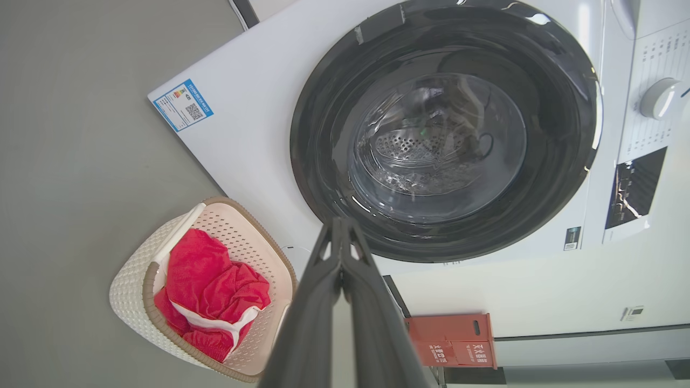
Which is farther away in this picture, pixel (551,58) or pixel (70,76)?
Pixel (70,76) lies farther out.

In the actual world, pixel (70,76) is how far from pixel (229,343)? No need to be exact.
It's about 50 cm.

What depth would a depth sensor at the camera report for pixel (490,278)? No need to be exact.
130 cm or so.

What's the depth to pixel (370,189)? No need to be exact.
I'd say 53 cm.

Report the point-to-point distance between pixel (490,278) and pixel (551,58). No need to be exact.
Looks like 126 cm.

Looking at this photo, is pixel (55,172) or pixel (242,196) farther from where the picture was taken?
Pixel (242,196) sits farther back.

